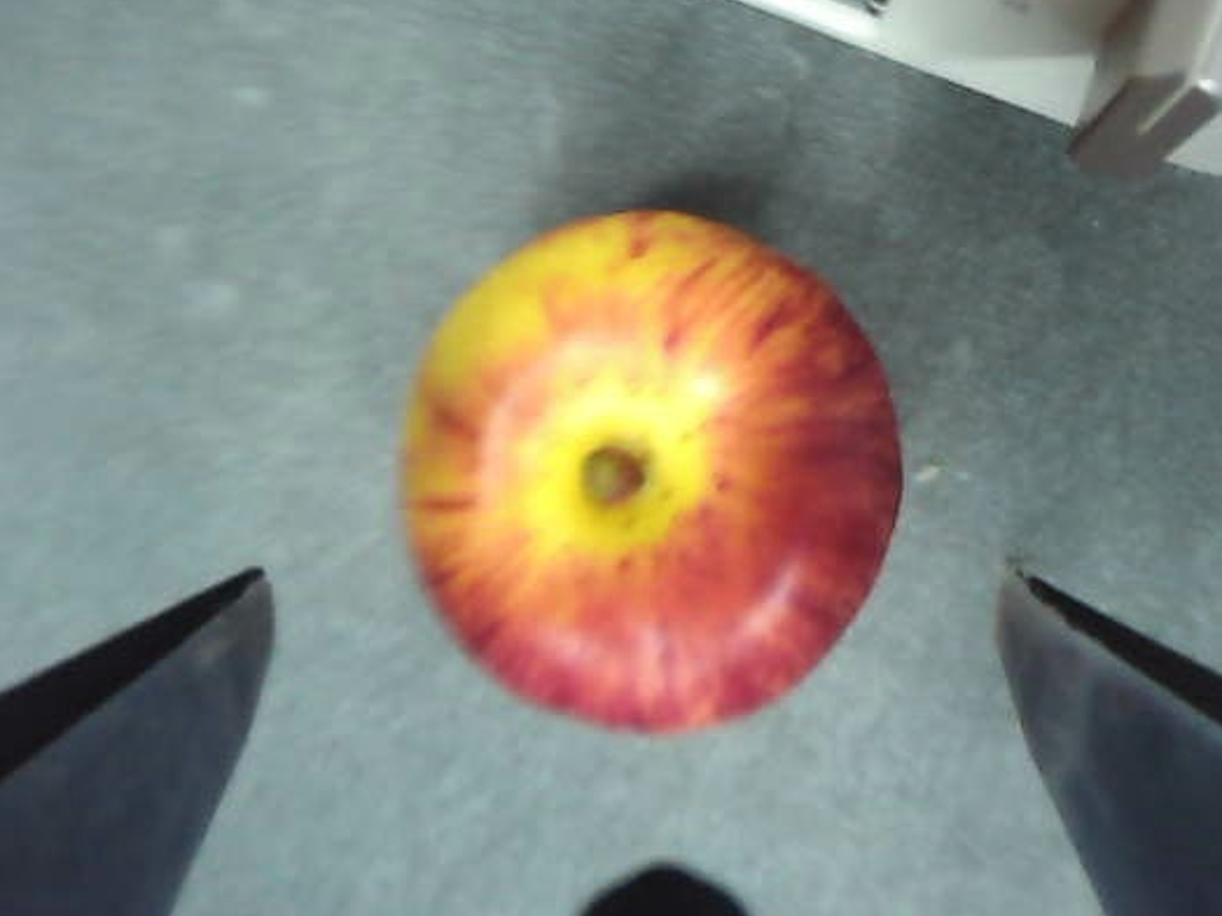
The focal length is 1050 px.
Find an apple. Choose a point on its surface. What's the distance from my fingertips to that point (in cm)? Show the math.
Where the fingertips would meet: at (648, 597), depth ≈ 13.4 cm
Apple: at (655, 449), depth ≈ 13.4 cm
Forward = object depth − fingertip depth = 13.4 − 13.4 = 0.0 cm
Right of the fingertips ≈ 0.1 cm
Down from the fingertips ≈ -1.9 cm
Total distance = √(forward² + right² + down²) = √(0.0² + 0.1² + (-1.9)²) = 1.9 cm
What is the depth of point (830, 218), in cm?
19.3
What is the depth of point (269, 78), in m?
0.196
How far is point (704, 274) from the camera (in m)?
0.138
